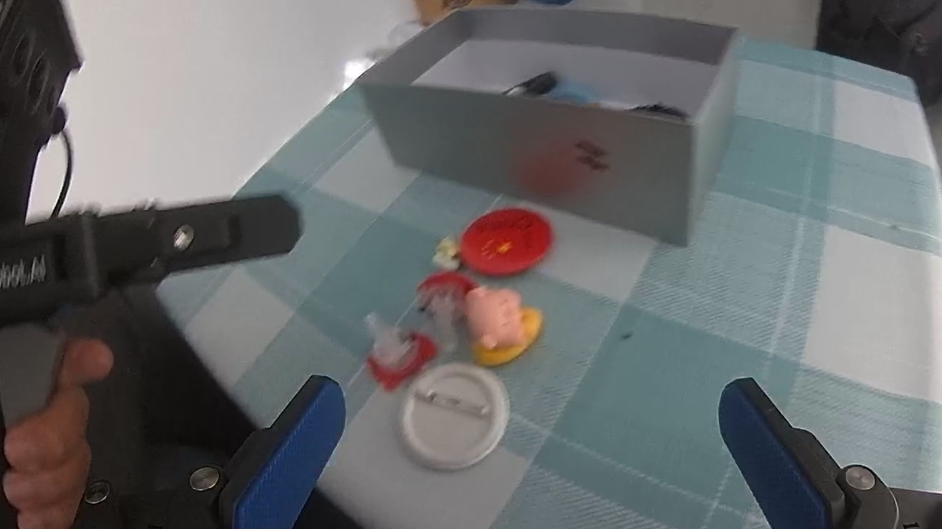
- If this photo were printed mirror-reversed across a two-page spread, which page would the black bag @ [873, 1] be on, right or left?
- Left.
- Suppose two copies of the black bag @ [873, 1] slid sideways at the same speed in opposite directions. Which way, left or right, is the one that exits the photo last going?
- Left.
